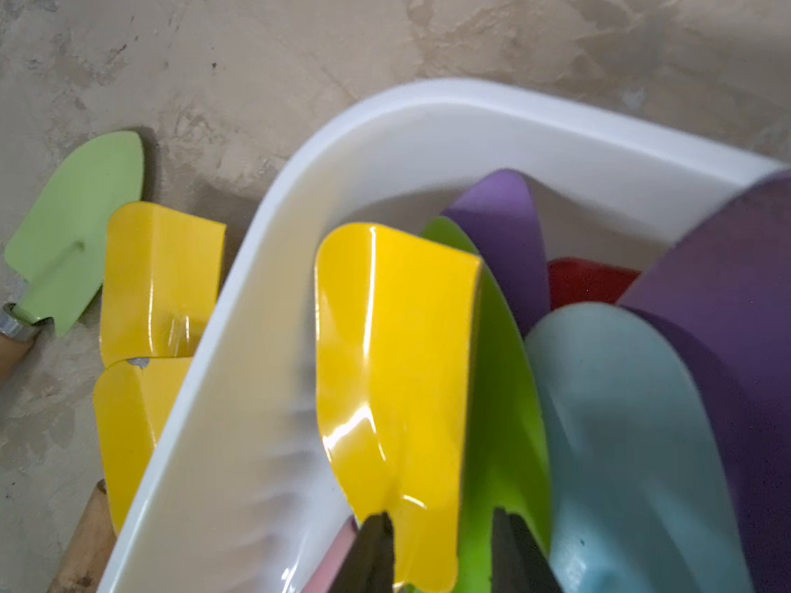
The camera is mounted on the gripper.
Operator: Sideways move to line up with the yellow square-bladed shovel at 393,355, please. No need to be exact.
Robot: Best guess: 1 centimeter left.
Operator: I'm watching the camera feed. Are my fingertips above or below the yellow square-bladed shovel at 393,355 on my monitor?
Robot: In the image, the fingertips are below the yellow square-bladed shovel at 393,355.
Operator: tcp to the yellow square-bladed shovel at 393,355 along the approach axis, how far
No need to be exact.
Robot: Roughly 3 centimeters.
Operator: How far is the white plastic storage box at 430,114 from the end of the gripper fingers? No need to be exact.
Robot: Close to 9 centimeters.
